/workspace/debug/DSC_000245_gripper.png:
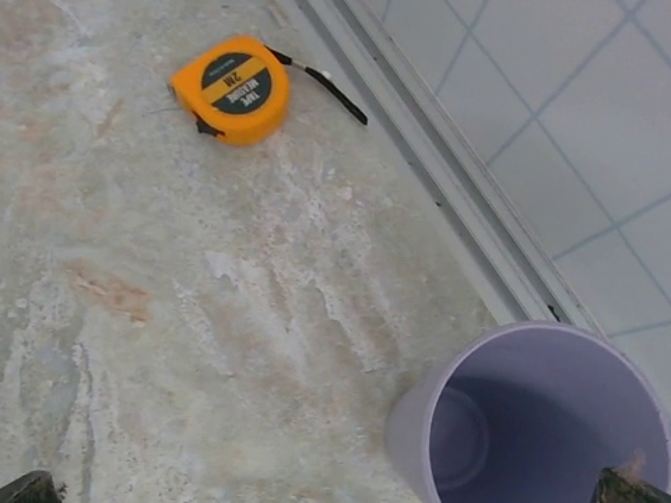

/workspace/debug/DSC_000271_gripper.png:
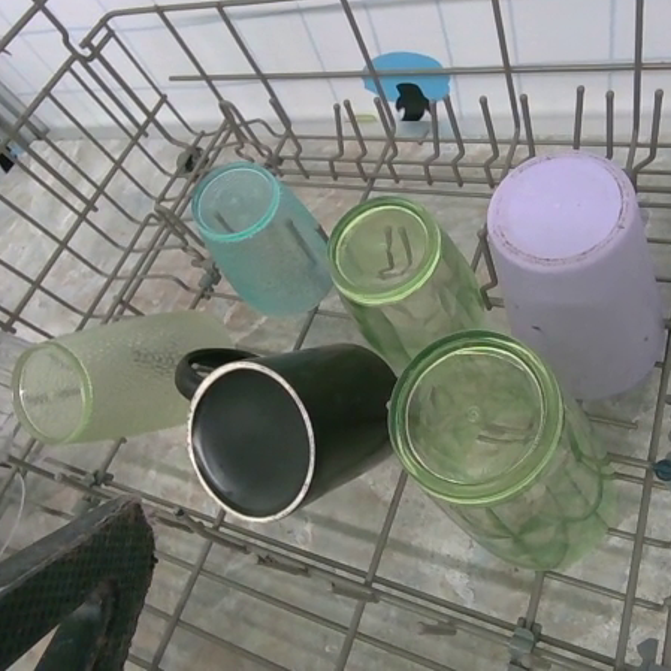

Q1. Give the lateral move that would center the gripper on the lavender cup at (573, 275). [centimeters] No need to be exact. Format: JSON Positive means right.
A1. {"right_cm": 6}

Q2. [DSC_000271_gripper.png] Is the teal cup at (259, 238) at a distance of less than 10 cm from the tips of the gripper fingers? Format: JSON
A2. {"value": false}

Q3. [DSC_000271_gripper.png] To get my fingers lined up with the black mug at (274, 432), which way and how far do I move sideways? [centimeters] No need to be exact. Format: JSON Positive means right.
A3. {"right_cm": -8}

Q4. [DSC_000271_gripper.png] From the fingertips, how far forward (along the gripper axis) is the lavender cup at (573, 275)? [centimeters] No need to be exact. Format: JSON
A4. {"value_cm": 15}

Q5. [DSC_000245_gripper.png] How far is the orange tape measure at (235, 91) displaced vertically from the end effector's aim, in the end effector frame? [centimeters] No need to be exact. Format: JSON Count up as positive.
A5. {"up_cm": 4}

